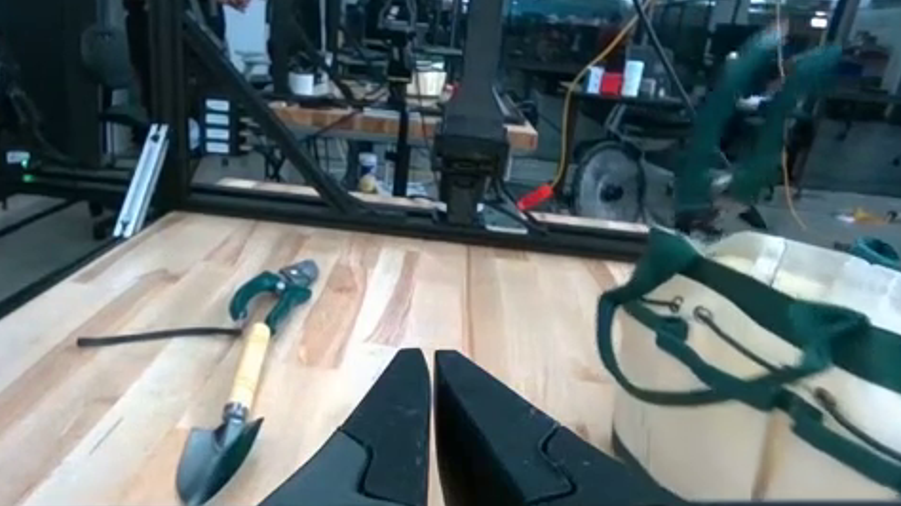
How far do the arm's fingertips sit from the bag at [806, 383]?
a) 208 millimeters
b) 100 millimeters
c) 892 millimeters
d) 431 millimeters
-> a
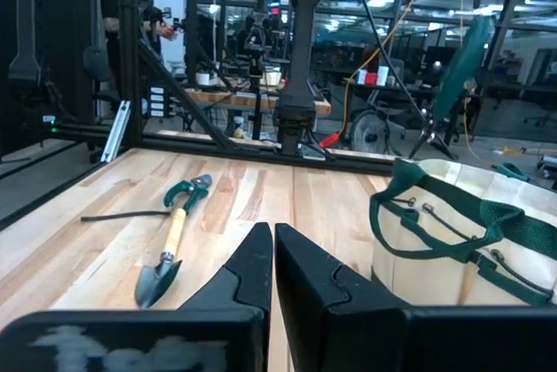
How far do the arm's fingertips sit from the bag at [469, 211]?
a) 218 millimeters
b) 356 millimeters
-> a
